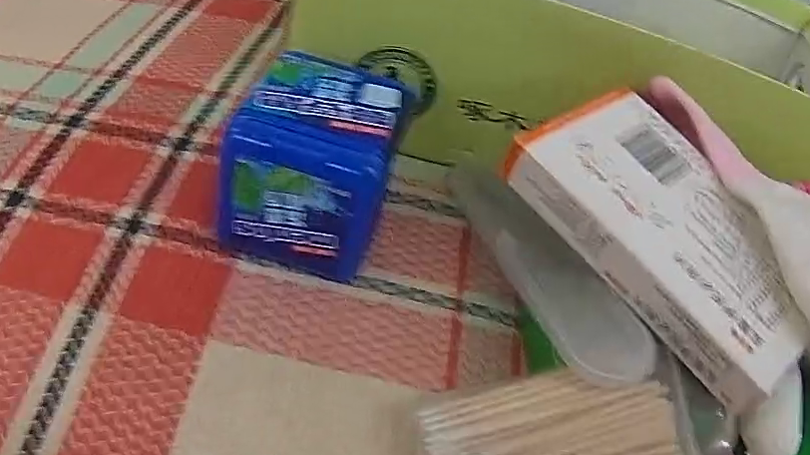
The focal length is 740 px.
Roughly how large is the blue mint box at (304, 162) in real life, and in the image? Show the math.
Real span ≈ 7.1 cm
Edges: (274, 260), (336, 63)
Apparent span = sqrt((336 - 274)^2 + (260 - 63)^2) = 207 px
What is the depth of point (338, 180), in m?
0.220
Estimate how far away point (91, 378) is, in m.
0.200
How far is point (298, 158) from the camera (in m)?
0.217
